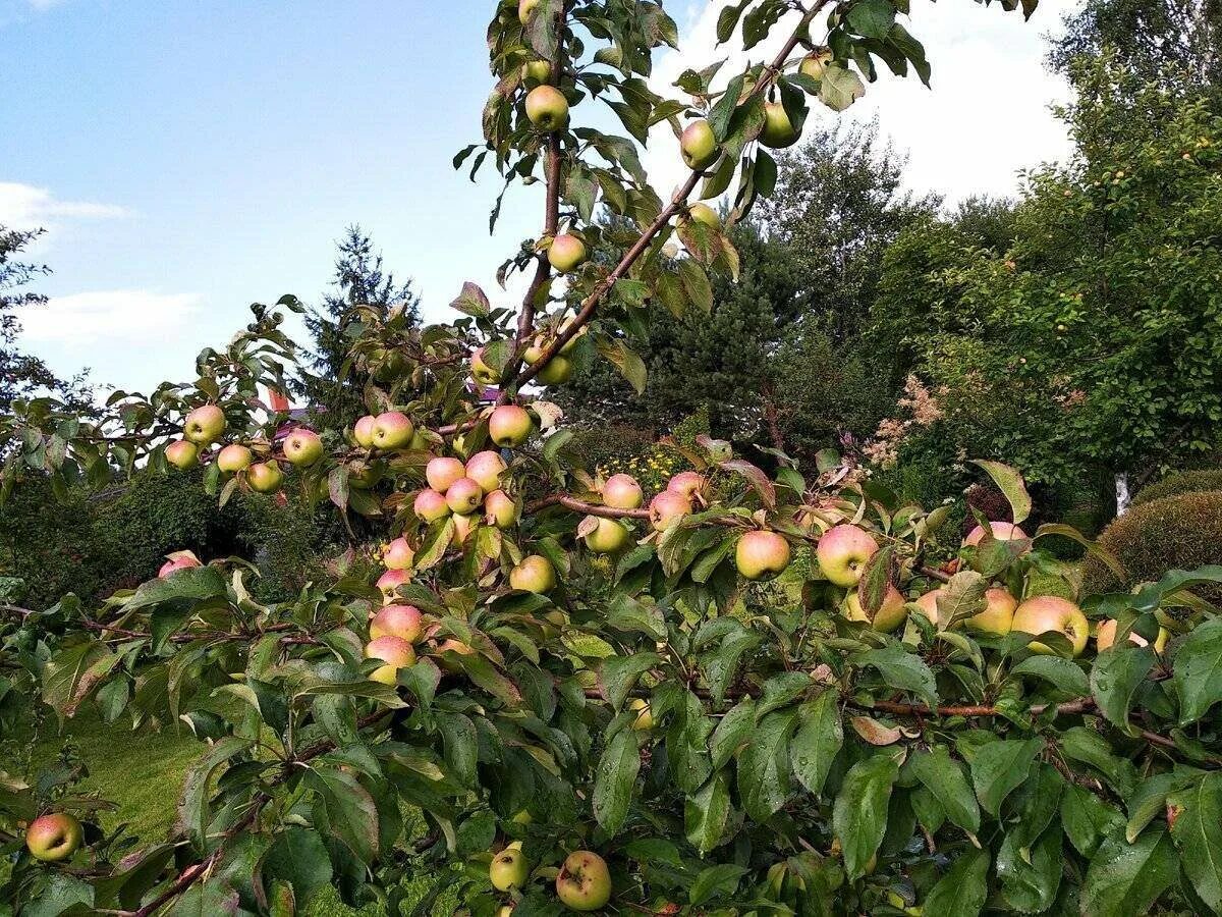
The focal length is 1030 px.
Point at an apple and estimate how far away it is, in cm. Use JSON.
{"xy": [1052, 622], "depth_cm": 83.0}
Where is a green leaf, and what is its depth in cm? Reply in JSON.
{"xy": [863, 811], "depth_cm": 72.2}
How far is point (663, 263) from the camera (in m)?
1.164
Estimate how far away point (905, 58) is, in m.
0.997
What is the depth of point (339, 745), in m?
0.727
